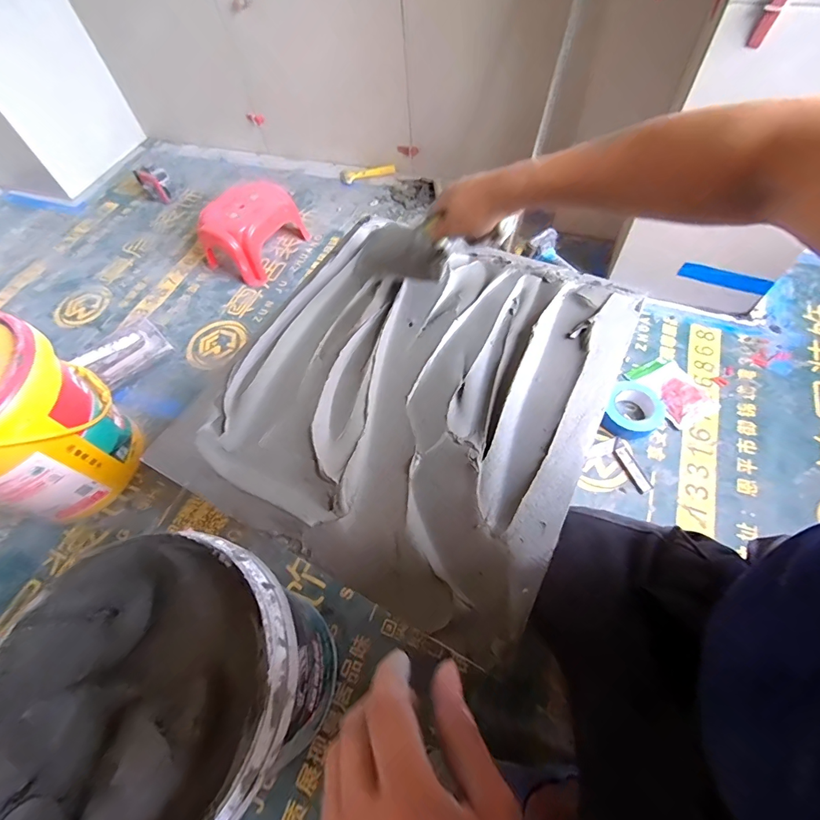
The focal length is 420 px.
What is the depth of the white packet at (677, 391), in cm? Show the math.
Endpoints: (646, 363), (701, 420)
True span: about 18.1 cm
Span in the image = sqrt((701 - 646)^2 + (420 - 363)^2) = 79 px
Depth = focal length * true span / span in the image = 420 * 18.1 / 79 = 96.2 cm
